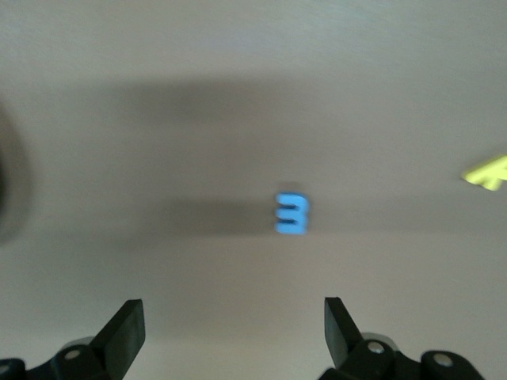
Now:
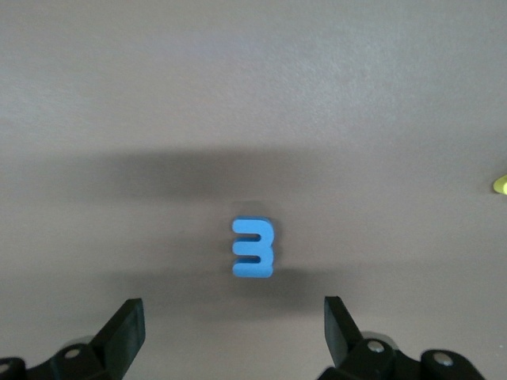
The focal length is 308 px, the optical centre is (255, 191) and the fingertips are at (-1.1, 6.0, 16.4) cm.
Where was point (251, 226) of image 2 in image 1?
[290, 199]
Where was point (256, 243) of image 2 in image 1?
[293, 211]
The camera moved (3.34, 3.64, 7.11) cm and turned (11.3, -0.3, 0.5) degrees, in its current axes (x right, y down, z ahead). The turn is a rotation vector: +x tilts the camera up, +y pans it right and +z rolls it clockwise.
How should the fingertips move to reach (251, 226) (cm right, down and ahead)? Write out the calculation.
Same point in image 1: (290, 199)
Lens distortion: small
With the camera's turn undone = (290, 199) rotated by (-11.3, 0.3, -0.5) degrees = (293, 261)
Disparity in x = 293 - 251 = 42 px
Pixels from centre = 293 - 255 = 38 px
Depth = (focal length * move right - pixels from centre * move ahead) / disparity = (308 * 3.34 - 38 * 7.11) / 42 = (1028.72 - 270.18) / 42 = 758.54 / 42 = 18.1 cm
Right of the camera = (x - centre x) * depth / focal length = (251 - 255) * 18.1 / 308 = -0.2 cm
Down from the camera = (y - centre y) * depth / focal length = (226 - 191) * 18.1 / 308 = 2.1 cm
Offset = (right, down, depth) - fingertips = (-0.2, 2.1, 18.1) - (-1.1, 6.0, 16.4) = (0.9, -3.9, 1.7) cm
Between the fingers? no
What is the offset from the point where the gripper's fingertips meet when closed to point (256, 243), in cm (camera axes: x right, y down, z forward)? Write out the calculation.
Same point in image 1: (293, 211)
Lens distortion: small
With the camera's turn undone = (293, 211) rotated by (-11.3, 0.3, -0.5) degrees = (296, 273)
Disparity in x = 296 - 256 = 40 px
Pixels from centre = 296 - 255 = 41 px
Depth = (focal length * move right - pixels from centre * move ahead) / disparity = (308 * 3.34 - 41 * 7.11) / 40 = (1028.72 - 291.51) / 40 = 737.21 / 40 = 18.4 cm
Right of the camera = (x - centre x) * depth / focal length = (256 - 255) * 18.4 / 308 = 0.1 cm
Down from the camera = (y - centre y) * depth / focal length = (243 - 191) * 18.4 / 308 = 3.1 cm
Offset = (right, down, depth) - fingertips = (0.1, 3.1, 18.4) - (-1.1, 6.0, 16.4) = (1.2, -2.9, 2.0) cm
Between the fingers? no
